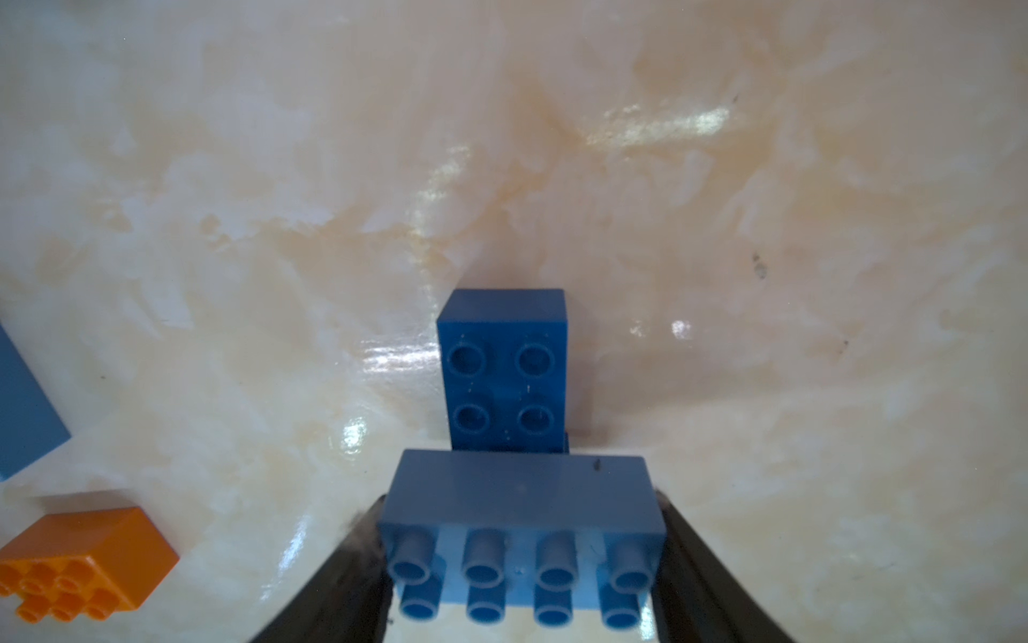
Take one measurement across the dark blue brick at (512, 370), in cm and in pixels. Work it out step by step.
Actual span ≈ 3.0 cm
Opposite edges: (443, 370), (566, 371)
Span in pixels = √((566 − 443)² + (371 − 370)²) = 123 px
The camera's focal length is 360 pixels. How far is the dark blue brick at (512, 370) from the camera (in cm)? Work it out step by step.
Distance from the camera = focal length × actual span ÷ span in pixels = 360 × 3.0 ÷ 123 = 8.8 cm
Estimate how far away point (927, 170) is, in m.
0.087
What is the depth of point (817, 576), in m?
0.141
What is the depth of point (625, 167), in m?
0.090
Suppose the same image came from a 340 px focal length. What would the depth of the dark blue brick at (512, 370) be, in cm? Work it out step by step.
Distance from the camera = focal length × actual span ÷ span in pixels = 340 × 3.0 ÷ 123 = 8.3 cm
